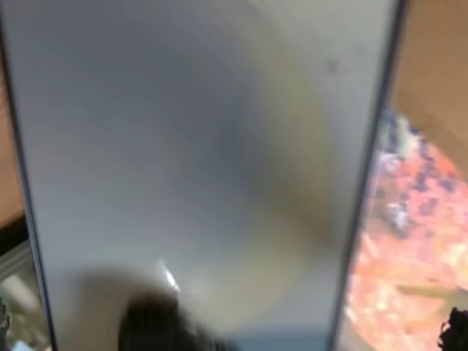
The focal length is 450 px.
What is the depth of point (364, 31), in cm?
7.9
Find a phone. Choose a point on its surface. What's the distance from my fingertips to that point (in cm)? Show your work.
Where the fingertips would meet: pixel (225, 338), depth ≈ 9.5 cm
Phone: pixel (198, 38), depth ≈ 8.1 cm
Forward = object depth − fingertip depth = 8.1 − 9.5 = -1.4 cm
Right of the fingertips ≈ -0.5 cm
Down from the fingertips ≈ -5.9 cm
Total distance = √(forward² + right² + down²) = √((-1.4)² + (-0.5)² + (-5.9)²) = 6.1 cm
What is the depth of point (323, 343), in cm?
11.0
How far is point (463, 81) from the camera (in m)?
0.803
